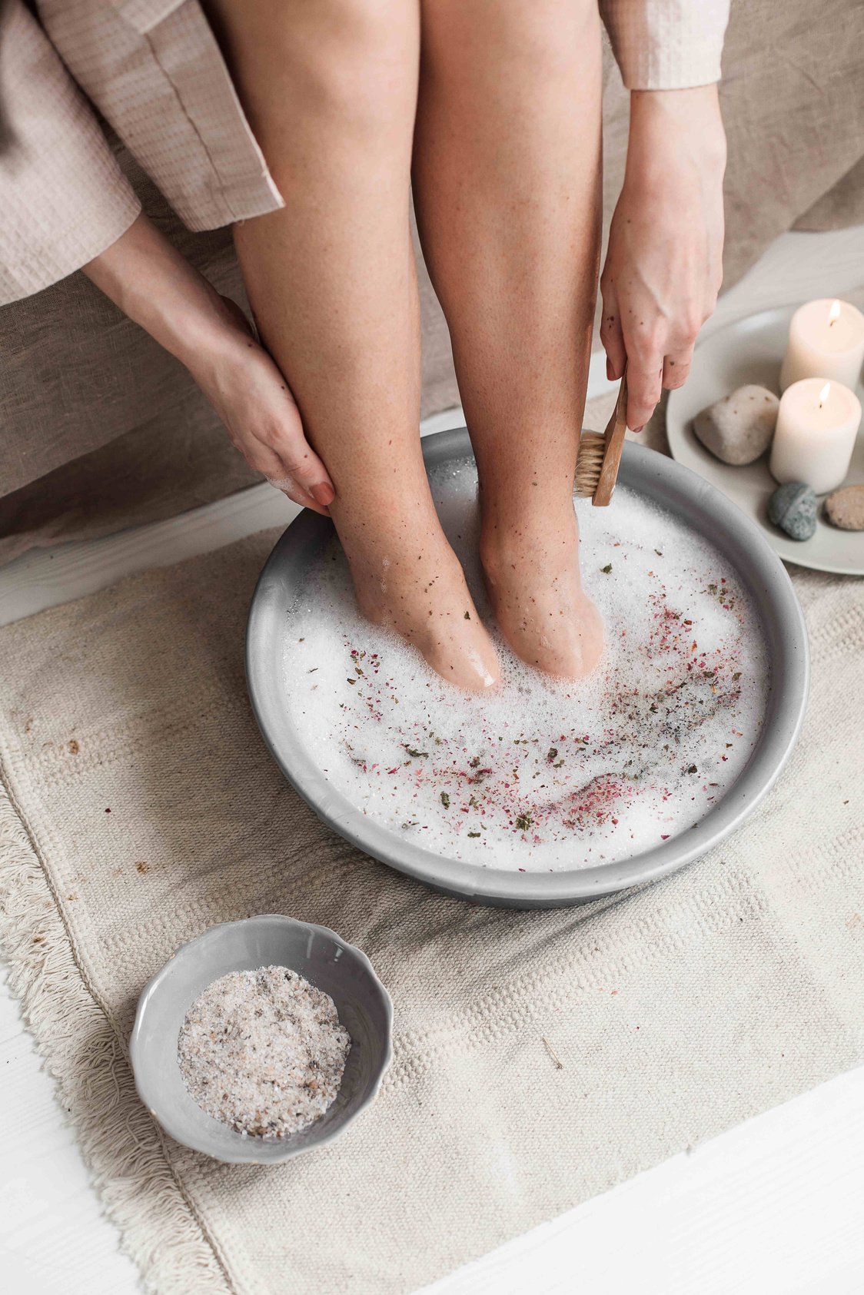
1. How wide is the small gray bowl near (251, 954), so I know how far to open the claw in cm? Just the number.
14.7
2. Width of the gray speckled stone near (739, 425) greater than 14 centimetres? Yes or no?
no
